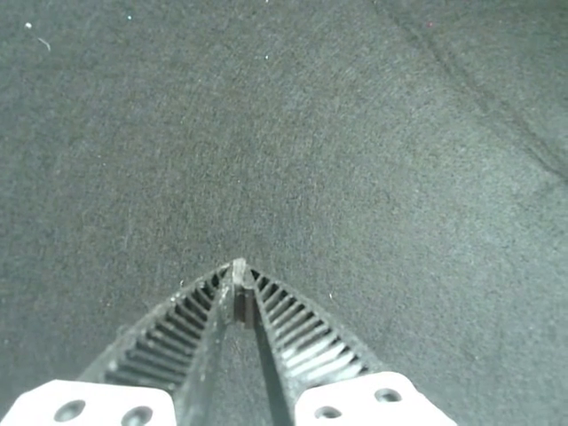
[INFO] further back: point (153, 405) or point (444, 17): point (444, 17)
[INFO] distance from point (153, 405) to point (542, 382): 15.2 centimeters
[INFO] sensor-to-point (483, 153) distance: 18.5 centimeters
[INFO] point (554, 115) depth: 19.4 centimeters
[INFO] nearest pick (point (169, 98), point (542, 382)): point (542, 382)
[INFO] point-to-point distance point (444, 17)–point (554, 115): 7.4 centimeters
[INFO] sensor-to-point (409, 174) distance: 18.0 centimeters
